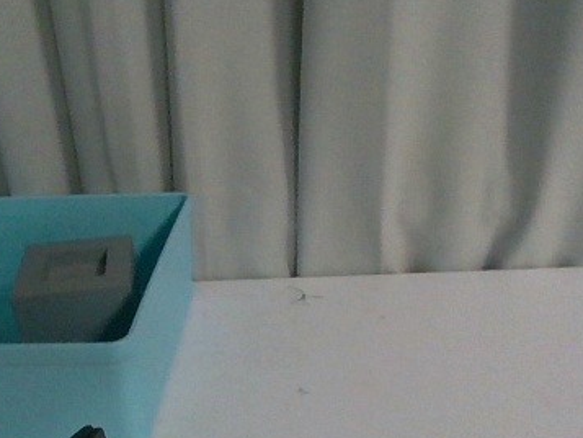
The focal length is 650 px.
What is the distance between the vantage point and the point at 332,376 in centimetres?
51.0

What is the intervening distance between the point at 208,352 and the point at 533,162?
0.338 meters

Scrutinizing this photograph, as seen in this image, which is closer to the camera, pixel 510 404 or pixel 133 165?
pixel 510 404

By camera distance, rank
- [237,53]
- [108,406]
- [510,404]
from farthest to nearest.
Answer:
[237,53] → [510,404] → [108,406]

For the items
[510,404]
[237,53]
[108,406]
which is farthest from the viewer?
[237,53]

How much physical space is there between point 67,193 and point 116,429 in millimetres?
259

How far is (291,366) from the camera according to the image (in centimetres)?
52.3

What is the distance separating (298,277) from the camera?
64.7 centimetres

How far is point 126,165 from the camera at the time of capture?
58.0 centimetres

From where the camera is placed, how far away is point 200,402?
0.486 metres

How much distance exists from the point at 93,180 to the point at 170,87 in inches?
4.46

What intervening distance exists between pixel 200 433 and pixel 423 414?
165 mm

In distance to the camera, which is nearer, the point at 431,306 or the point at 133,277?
the point at 133,277

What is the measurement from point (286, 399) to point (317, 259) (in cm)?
18.0

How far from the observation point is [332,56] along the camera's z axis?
53.7 cm

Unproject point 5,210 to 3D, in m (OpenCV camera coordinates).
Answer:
(-0.256, -0.008, 0.585)

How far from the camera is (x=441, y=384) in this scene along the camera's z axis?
19.64 inches

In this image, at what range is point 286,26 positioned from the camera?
54.6cm

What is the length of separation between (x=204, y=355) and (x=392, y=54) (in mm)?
289

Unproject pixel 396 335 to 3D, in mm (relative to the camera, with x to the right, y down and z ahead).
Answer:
(90, 101, 556)

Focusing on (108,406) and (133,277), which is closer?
(108,406)

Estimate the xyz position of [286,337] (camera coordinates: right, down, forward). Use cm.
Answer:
(-0.4, 10.3, 55.7)

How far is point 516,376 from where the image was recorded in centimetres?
50.5
